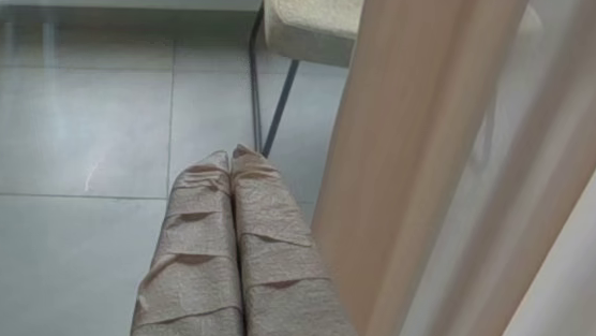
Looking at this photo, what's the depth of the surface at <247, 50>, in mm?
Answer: 1915 mm or so.
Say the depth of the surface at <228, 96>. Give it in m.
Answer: The surface at <228, 96> sits about 1.775 m away.
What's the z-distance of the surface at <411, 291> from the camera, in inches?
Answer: That's 25.3 in.
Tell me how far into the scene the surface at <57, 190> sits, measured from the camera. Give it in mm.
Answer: 1507 mm, roughly.
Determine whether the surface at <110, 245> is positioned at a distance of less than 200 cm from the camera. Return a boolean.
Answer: true
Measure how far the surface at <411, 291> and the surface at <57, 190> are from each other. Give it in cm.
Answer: I'd say 107.8 cm.
